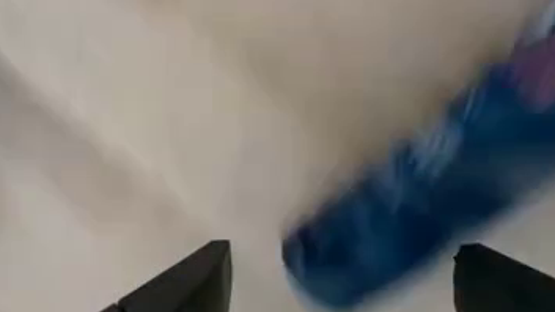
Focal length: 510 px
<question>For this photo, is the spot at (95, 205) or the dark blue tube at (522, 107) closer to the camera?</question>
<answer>The dark blue tube at (522, 107) is closer to the camera.</answer>
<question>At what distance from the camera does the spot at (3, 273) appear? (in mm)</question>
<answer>Estimated at 187 mm.</answer>
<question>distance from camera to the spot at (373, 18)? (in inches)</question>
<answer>Somewhere near 5.0 in.</answer>
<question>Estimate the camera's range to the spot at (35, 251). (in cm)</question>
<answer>That's 17.9 cm.</answer>
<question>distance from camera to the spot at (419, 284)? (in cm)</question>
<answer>Estimated at 14.2 cm.</answer>
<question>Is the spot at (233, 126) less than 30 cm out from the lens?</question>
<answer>Yes.</answer>
